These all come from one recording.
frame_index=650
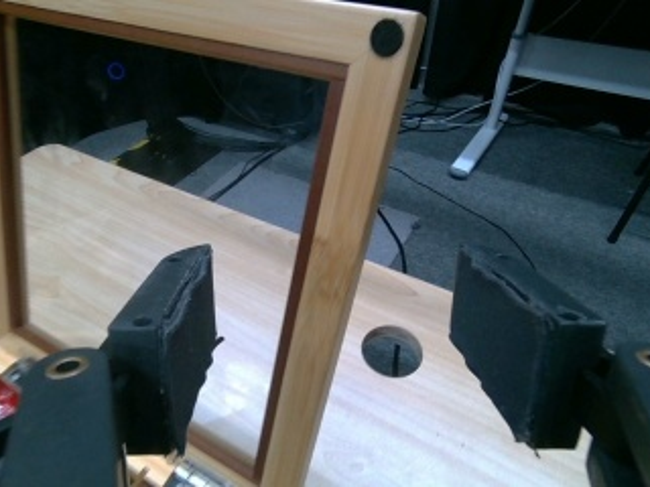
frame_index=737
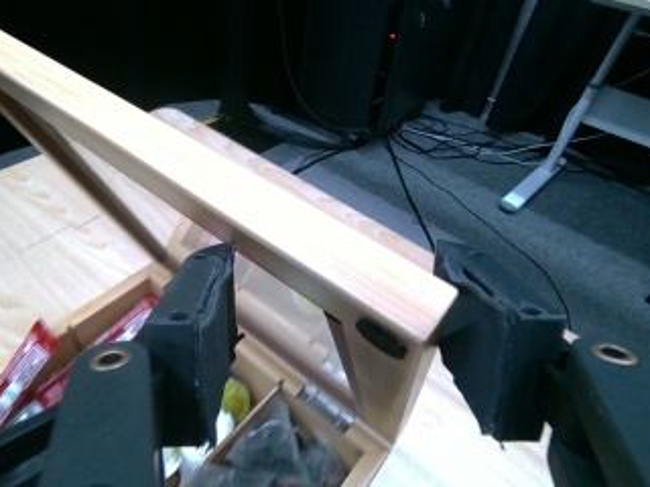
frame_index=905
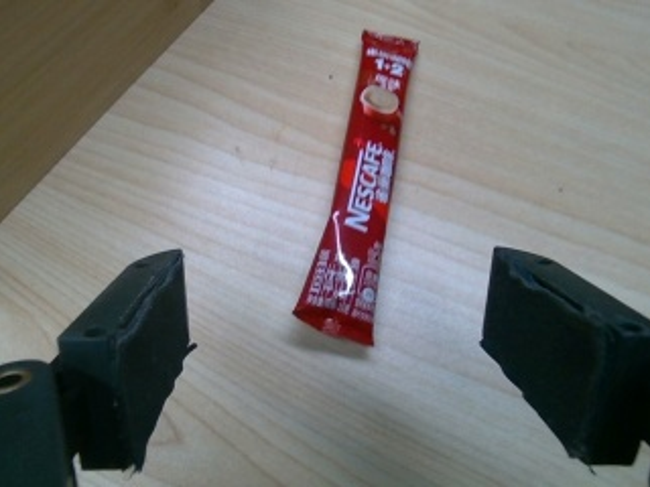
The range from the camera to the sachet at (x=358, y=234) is 6 in.
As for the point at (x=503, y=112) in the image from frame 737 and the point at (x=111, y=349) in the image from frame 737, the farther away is the point at (x=503, y=112) in the image from frame 737.
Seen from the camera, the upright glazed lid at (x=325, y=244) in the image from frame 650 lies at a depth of 6 in.
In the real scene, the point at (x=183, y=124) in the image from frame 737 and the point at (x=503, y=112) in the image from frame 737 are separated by 69 in, point to point.
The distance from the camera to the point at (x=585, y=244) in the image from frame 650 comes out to 55 in.
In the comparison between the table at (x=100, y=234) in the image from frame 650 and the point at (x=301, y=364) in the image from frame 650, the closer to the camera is the point at (x=301, y=364) in the image from frame 650.
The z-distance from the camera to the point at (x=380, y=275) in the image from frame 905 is 6 in.
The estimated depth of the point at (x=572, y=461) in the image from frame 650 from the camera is 12 in.
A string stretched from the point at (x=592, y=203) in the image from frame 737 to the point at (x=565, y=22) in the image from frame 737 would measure 27 in.
